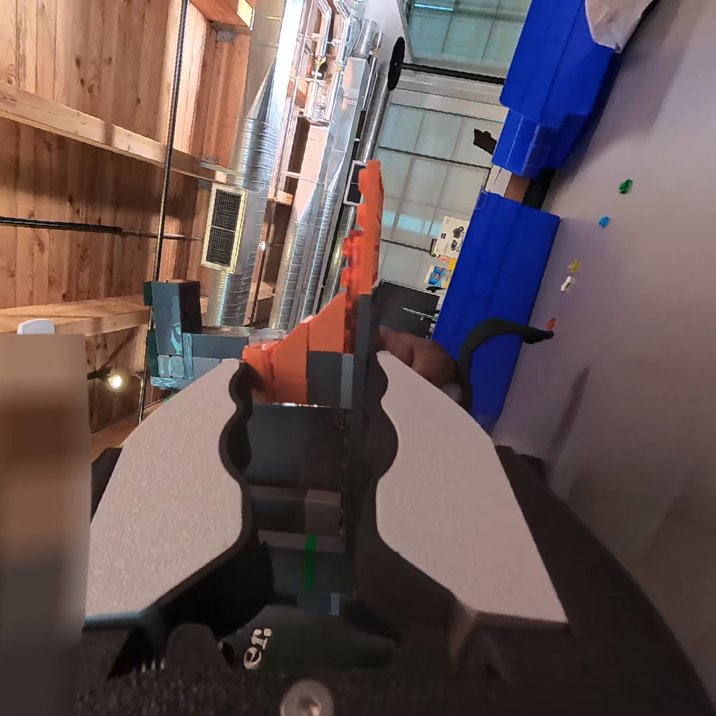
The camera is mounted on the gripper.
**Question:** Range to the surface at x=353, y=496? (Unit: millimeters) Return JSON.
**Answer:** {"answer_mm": 140}

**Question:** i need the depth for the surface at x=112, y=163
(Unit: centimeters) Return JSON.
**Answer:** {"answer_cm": 325.7}

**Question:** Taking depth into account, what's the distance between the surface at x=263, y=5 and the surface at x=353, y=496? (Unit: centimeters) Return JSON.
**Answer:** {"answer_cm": 448.4}

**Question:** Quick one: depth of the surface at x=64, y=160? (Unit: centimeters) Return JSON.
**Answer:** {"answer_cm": 283.9}

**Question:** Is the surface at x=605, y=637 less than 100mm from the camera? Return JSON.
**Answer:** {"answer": true}

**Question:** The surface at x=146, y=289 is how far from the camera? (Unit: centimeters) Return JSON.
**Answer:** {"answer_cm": 14.2}

